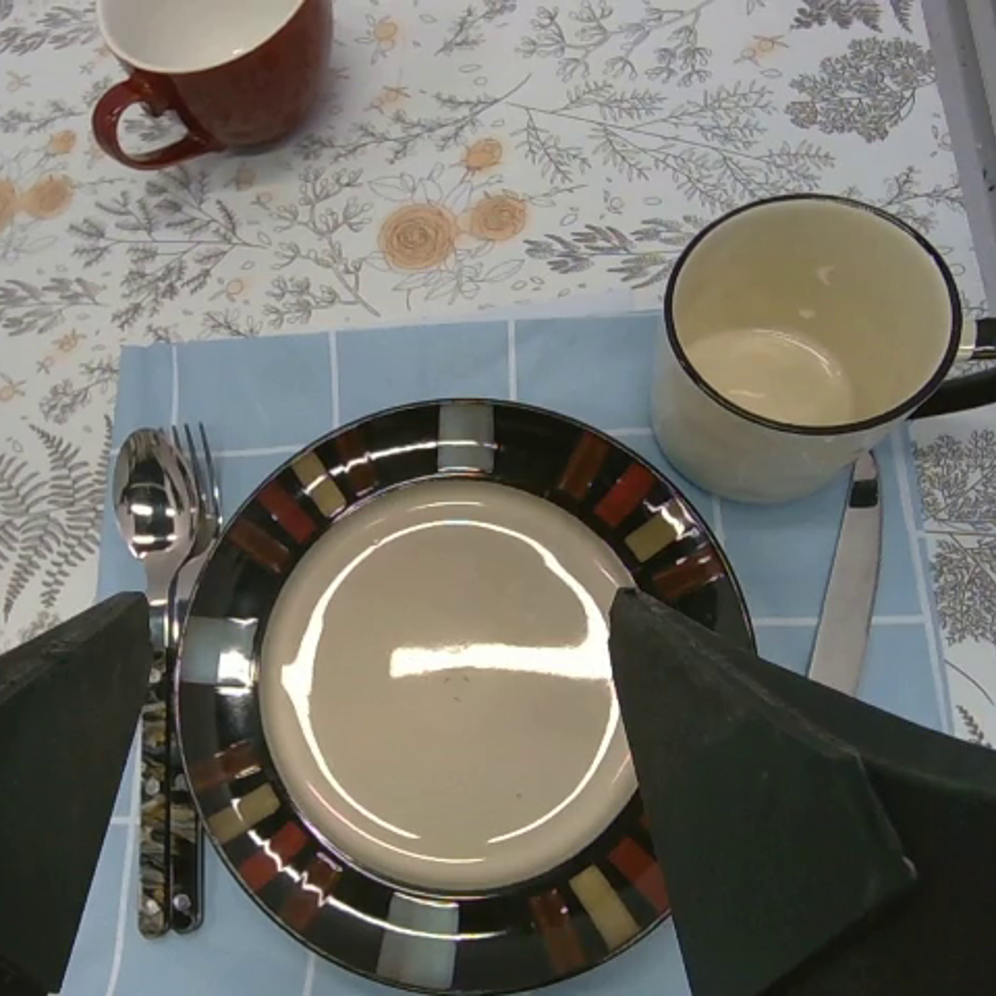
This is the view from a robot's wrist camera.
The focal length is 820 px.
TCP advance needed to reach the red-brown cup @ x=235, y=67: 303 millimeters
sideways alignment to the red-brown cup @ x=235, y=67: left 68 millimeters
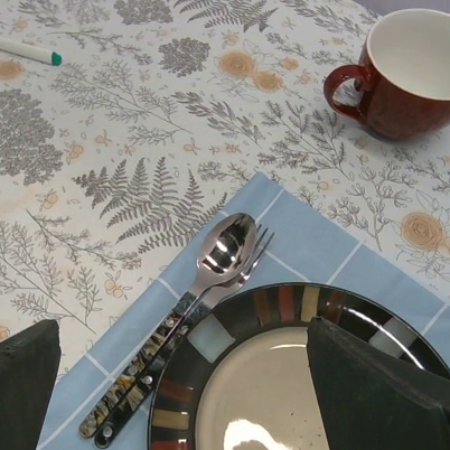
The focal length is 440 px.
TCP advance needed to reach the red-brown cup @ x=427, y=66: 317 millimeters
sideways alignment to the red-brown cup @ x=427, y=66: right 217 millimeters
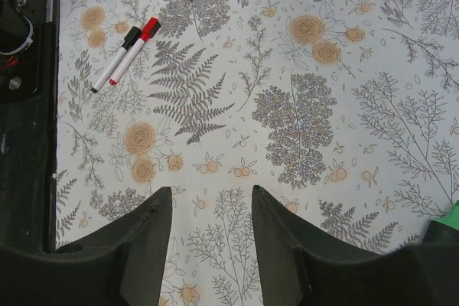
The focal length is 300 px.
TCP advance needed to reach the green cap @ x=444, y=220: 42 millimeters
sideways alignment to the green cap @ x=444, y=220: right 200 millimeters
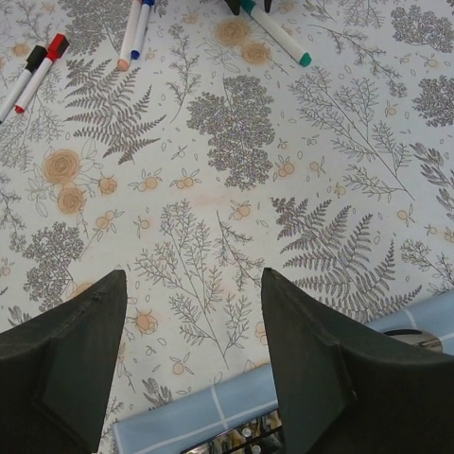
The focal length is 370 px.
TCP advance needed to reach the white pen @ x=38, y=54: 339 millimeters
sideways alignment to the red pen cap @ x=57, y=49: left 158 millimeters
